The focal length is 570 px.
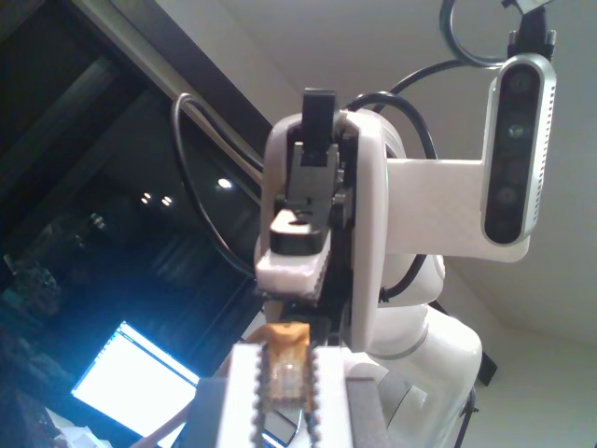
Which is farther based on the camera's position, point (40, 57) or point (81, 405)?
point (40, 57)

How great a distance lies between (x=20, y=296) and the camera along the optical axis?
2.602 meters

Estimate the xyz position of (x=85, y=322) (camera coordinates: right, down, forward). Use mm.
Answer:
(-1020, 448, 2727)

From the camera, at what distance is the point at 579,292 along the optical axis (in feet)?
9.054

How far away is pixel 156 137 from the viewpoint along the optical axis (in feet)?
9.199

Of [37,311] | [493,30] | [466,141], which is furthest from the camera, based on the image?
[37,311]

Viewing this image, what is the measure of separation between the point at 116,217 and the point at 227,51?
0.950m

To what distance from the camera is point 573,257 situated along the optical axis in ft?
8.390

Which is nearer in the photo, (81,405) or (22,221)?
(81,405)

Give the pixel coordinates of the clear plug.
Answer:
(284,381)

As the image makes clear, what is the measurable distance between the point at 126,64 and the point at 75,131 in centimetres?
38.4

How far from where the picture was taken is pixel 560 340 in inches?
126.63

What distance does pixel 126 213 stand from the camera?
2.783m

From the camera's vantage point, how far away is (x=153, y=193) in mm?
2830

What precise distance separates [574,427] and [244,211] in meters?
1.963

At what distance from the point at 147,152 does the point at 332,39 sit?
1.072 m

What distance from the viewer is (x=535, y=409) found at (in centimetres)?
297.3

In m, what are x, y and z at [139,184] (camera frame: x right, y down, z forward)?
(-0.784, -0.215, 2.795)
